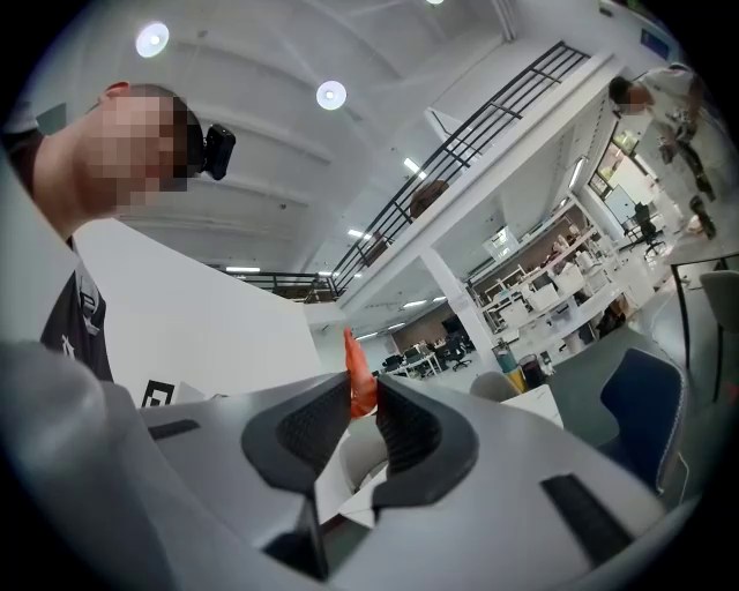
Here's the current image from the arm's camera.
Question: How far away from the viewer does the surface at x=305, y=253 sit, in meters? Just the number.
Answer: 6.087

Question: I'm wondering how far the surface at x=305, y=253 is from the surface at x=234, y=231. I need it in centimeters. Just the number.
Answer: 247.9

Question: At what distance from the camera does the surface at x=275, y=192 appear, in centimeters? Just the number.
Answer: 384.4

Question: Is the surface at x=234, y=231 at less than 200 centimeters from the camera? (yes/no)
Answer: no

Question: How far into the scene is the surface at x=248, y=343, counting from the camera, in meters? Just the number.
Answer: 1.153

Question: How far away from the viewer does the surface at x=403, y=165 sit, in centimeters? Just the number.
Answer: 446.9

